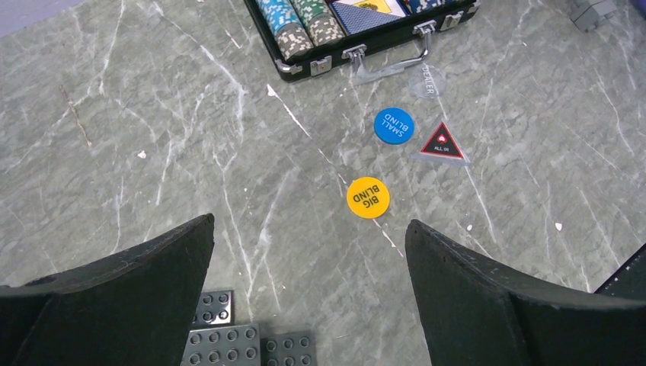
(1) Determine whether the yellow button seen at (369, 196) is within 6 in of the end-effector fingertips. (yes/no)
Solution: No
